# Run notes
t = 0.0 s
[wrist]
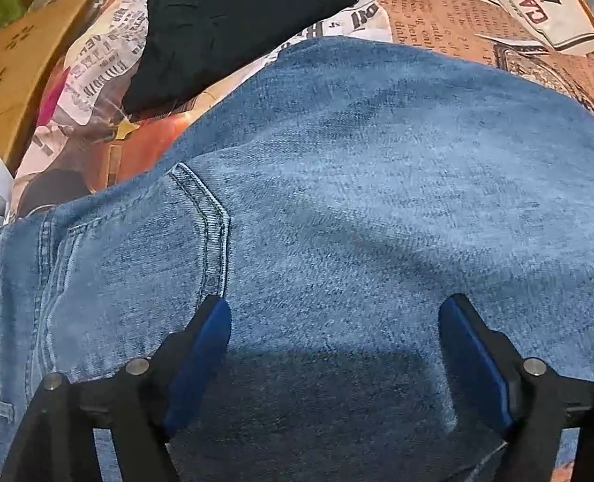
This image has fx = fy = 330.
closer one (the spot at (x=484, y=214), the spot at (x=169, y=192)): spot at (x=484, y=214)
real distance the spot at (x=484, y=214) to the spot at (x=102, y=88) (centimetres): 35.6
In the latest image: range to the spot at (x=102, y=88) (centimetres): 27.4
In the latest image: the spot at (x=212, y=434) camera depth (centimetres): 10.1
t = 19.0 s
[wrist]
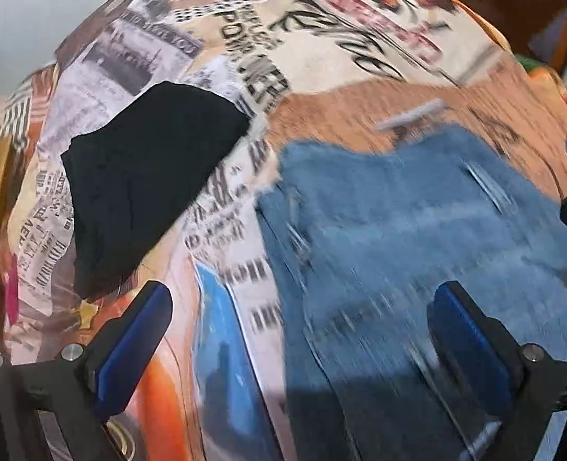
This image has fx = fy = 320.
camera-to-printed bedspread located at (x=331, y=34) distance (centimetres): 35.6
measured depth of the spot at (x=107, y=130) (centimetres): 40.0
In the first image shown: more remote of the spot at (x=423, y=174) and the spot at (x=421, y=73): spot at (x=421, y=73)
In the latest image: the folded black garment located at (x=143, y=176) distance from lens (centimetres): 33.8
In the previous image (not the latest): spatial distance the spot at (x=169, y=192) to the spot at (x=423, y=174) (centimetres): 12.0
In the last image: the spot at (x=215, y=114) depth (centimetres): 32.3
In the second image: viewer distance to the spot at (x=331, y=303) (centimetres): 14.3
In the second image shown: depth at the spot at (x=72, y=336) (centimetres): 26.6
